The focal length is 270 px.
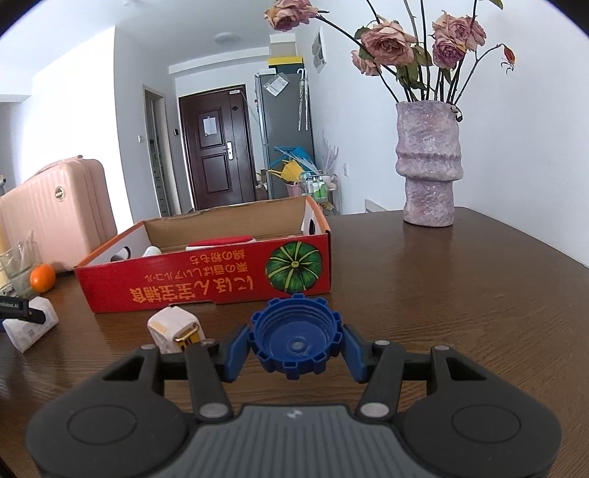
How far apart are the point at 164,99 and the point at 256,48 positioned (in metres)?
1.668

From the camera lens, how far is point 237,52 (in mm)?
3344

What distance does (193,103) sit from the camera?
12.624 feet

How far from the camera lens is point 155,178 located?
318.3 centimetres

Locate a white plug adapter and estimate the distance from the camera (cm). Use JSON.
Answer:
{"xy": [172, 325], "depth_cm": 20.0}

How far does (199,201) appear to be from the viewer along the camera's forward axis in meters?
4.565

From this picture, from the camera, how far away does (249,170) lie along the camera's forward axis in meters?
4.460

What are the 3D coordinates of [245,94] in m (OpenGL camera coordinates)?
(-0.842, 2.863, -3.893)

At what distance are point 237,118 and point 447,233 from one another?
14.912 feet

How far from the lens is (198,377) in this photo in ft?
0.233

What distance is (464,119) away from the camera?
535mm

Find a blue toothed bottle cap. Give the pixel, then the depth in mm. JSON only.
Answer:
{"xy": [296, 336], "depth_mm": 137}

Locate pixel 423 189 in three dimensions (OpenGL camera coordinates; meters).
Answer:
(0.236, 0.141, -0.458)

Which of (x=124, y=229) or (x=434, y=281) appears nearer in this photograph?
(x=434, y=281)

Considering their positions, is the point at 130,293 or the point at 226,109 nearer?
the point at 130,293

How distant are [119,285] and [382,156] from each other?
3.886 feet

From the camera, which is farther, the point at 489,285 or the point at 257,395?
the point at 489,285

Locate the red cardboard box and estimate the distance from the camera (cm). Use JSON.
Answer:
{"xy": [206, 290], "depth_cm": 28.8}

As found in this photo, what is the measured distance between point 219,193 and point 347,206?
3294mm

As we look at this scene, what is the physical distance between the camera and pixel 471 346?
192 mm
